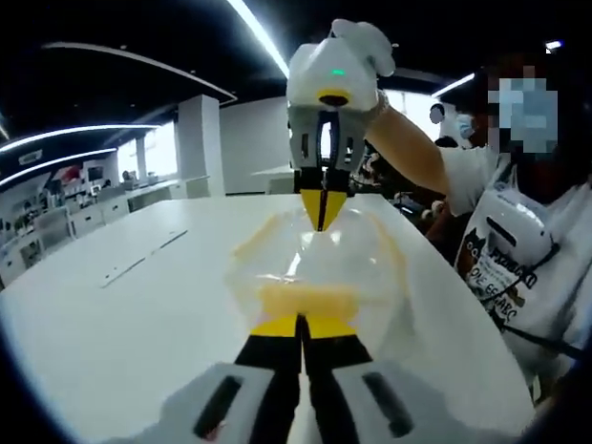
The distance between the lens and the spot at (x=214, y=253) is 35.3 cm.
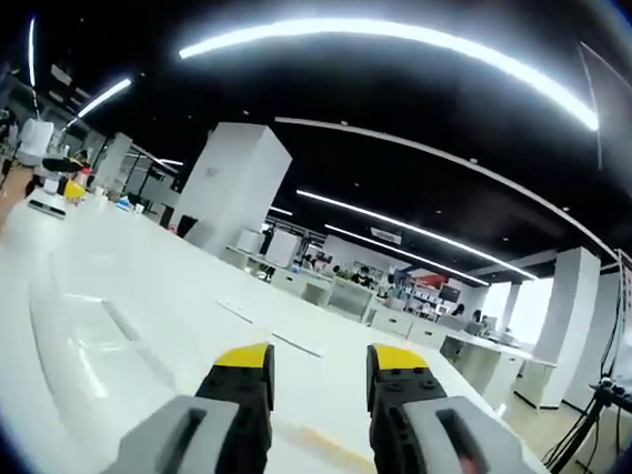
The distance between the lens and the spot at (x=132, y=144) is 399.5 cm.
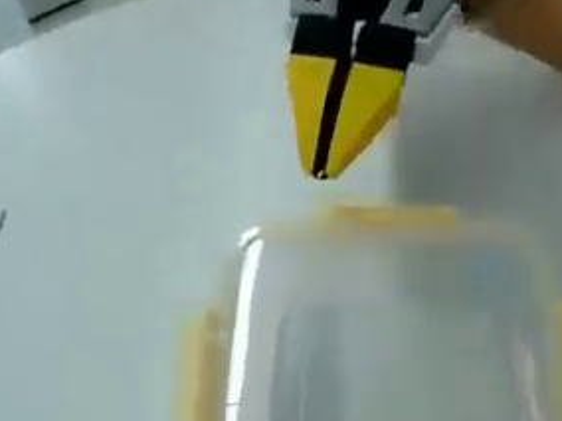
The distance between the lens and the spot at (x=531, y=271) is 21.4 cm.
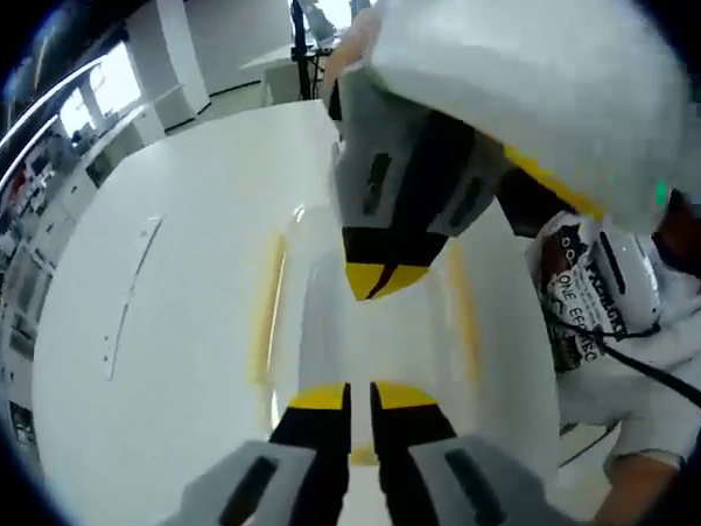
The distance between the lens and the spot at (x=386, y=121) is 6.8 cm.
